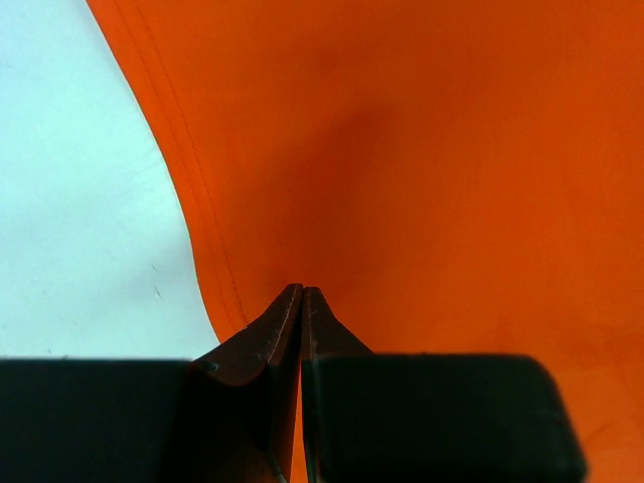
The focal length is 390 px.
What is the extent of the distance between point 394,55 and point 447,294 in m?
0.100

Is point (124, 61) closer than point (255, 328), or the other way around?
point (255, 328)

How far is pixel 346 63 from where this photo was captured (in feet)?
0.465

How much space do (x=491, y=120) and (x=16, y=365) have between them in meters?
0.159

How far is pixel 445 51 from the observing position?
0.140 m

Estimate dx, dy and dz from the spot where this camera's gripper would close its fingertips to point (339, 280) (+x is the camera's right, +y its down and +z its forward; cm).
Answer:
(1.5, -0.3, 2.4)

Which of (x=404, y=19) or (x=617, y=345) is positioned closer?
(x=404, y=19)

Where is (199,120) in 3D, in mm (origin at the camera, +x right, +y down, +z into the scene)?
(-45, -49, 150)

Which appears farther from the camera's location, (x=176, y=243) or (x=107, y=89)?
(x=176, y=243)

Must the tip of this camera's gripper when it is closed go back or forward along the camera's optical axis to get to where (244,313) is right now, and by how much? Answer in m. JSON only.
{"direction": "forward", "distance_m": 0.031}

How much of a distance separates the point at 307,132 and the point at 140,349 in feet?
0.429

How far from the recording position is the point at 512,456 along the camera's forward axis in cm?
2.9

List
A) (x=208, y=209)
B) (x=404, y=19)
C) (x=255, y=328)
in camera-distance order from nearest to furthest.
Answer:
1. (x=255, y=328)
2. (x=404, y=19)
3. (x=208, y=209)

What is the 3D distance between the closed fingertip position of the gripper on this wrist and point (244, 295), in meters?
0.040

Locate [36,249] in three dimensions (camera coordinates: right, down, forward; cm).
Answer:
(-12.4, 0.1, 17.2)

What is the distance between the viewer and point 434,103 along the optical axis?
14.7 centimetres

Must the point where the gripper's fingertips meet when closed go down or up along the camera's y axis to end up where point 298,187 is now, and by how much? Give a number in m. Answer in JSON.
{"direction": "up", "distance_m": 0.041}

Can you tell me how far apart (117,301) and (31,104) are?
87mm

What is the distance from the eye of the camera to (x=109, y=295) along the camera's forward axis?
179 millimetres

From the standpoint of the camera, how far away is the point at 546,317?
0.580 feet

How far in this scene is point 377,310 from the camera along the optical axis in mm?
177

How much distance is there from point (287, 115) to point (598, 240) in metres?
0.139

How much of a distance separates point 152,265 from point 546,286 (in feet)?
0.572

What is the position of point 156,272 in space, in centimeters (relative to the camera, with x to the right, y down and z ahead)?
(-7.2, 1.1, 17.4)

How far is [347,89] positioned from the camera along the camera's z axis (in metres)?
0.145

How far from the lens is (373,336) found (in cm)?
18.1

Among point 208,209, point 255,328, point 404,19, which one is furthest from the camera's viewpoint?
point 208,209
